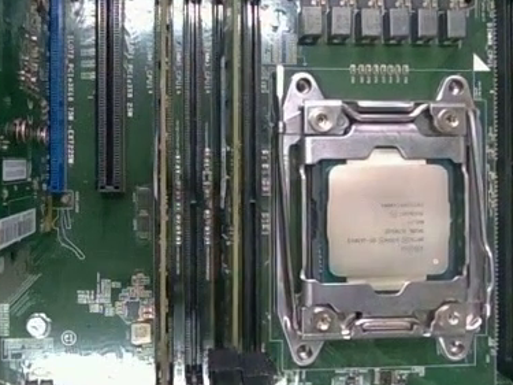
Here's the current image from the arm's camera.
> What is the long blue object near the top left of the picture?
An expansion card slot
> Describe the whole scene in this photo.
This is a view looking down on a green computer circuit board. A metal frame surrounds a square chip on one side, with long narrow slots and upright modules running beside it. A blue slot and a black slot are on the other side, and the board has some bright glare on it.
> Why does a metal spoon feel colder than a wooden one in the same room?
Metal conducts heat away from your hand faster than wood does.
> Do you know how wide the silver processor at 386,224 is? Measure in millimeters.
The width of the silver processor at 386,224 is 45 mm.
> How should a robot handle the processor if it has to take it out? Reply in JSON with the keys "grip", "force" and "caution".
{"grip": "hold it by its edges after the metal frame is opened", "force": "light", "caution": "lift it straight up and do not touch the contacts underneath or the socket pins"}
